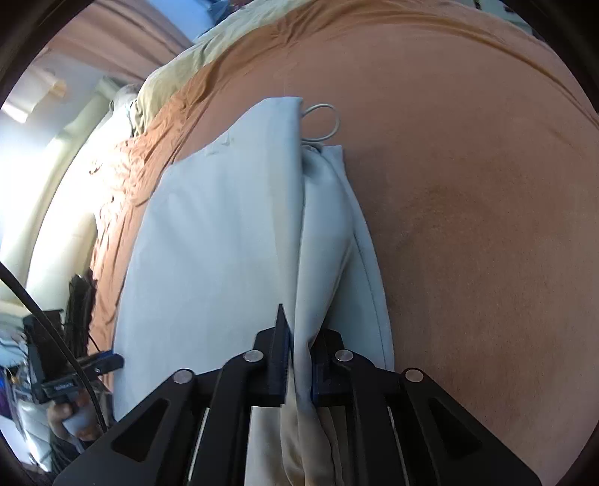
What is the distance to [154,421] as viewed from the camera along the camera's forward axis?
0.172ft

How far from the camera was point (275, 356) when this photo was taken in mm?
85

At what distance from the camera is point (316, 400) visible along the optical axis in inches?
2.72

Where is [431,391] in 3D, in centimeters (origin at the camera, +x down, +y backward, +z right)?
(4.8, -6.0, 4.6)

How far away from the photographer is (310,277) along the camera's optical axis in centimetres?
10.3

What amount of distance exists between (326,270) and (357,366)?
45mm

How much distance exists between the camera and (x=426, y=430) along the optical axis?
0.04 m

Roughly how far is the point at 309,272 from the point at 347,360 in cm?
4.2

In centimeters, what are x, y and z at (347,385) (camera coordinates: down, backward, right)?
(4.8, -7.3, 1.8)

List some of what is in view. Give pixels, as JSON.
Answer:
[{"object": "brown bedspread", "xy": [468, 224]}, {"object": "pale yellow blanket", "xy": [194, 56]}, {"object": "garment", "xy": [225, 232]}]

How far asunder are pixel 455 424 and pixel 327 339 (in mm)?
65

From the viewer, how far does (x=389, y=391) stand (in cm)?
6.8

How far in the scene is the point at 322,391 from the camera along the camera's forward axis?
7.0cm

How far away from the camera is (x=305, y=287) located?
0.10 metres
